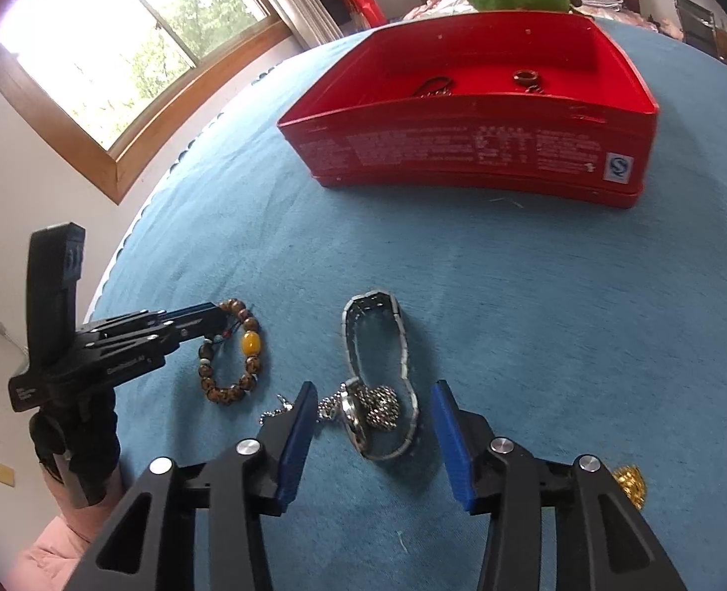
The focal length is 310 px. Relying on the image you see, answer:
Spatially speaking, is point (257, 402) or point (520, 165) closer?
point (520, 165)

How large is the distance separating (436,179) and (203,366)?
209 millimetres

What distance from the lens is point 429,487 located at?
116mm

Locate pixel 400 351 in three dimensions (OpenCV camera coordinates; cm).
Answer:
(1.8, 2.8, 15.3)

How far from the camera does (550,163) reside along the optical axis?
134 mm

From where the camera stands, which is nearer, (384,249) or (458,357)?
(458,357)

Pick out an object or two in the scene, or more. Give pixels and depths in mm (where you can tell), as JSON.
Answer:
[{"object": "red tin", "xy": [473, 138], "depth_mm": 146}, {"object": "small gold trinket", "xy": [629, 481]}, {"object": "silver watch", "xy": [379, 383], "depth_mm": 149}]

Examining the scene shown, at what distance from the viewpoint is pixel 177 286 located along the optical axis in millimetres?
286

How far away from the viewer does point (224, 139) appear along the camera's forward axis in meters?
0.462

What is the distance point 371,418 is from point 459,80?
1.070 ft

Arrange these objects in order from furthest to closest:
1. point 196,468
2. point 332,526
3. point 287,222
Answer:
point 287,222, point 332,526, point 196,468

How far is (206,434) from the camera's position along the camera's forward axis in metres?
0.182

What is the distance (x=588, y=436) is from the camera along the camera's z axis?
95 mm

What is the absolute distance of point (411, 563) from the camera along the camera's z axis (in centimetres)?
10.0

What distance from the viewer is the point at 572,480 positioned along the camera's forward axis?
5.7 cm

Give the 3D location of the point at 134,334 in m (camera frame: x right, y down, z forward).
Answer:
(-0.151, 0.024, 0.159)

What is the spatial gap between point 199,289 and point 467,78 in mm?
344

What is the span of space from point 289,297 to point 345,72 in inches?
9.10
